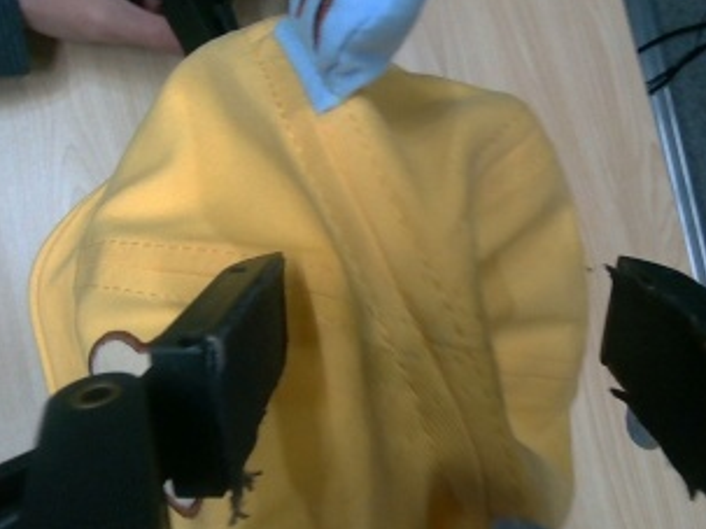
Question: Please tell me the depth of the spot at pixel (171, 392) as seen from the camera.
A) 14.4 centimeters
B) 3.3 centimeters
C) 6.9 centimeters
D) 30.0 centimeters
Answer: C

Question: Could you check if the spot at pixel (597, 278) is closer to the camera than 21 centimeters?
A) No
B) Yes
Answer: A

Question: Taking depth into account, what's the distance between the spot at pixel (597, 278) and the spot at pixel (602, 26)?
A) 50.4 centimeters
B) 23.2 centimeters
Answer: B

